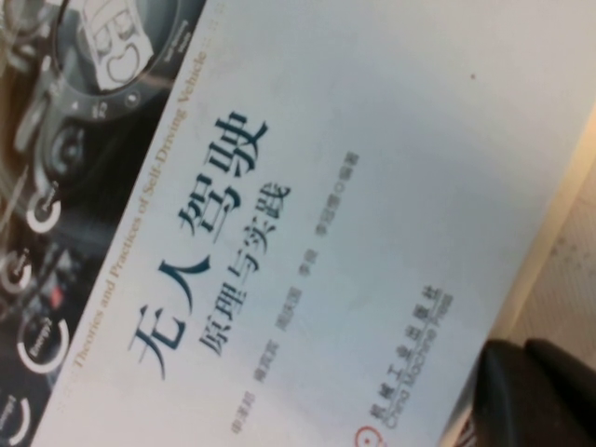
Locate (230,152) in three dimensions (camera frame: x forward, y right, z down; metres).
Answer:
(0.141, -0.016, -0.021)

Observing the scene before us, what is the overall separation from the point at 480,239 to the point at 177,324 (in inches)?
3.04

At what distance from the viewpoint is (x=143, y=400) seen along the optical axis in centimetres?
14.8

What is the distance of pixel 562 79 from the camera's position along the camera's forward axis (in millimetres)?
111

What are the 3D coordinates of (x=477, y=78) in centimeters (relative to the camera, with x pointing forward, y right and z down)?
(11.7, 3.7, -3.2)

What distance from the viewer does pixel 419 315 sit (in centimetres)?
11.9

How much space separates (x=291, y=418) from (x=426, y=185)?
0.199 feet

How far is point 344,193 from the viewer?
0.127 metres

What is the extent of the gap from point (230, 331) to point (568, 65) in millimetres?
93

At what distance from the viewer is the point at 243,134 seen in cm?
14.0

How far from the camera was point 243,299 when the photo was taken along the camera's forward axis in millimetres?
137

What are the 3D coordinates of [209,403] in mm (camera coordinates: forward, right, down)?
(139, -21, 41)

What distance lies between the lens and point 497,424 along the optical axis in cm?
9.9

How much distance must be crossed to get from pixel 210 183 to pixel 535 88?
0.253ft

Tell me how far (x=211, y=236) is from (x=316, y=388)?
0.045 m

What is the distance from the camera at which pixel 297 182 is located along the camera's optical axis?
0.435 ft

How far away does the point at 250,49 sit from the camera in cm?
14.1

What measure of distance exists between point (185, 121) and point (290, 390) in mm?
74
